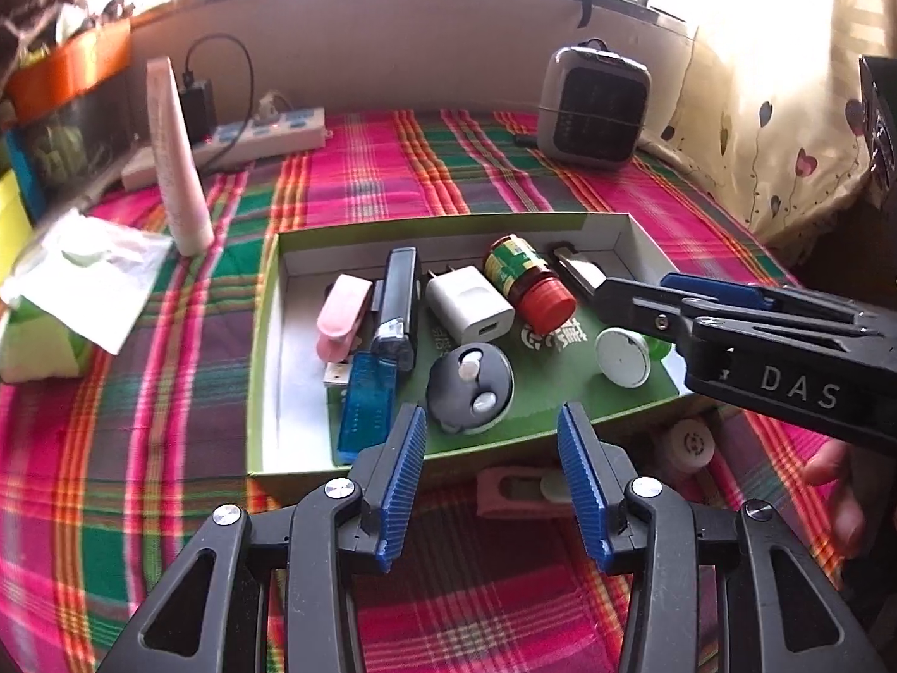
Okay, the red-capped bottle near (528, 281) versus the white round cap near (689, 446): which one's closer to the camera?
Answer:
The white round cap
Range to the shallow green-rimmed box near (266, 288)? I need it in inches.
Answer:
6.8 in
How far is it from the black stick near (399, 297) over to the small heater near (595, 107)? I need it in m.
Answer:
0.309 m
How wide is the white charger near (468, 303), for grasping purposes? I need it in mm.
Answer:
45 mm
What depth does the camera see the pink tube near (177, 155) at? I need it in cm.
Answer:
17.6 cm
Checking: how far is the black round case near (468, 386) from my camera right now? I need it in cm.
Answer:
16.9 cm
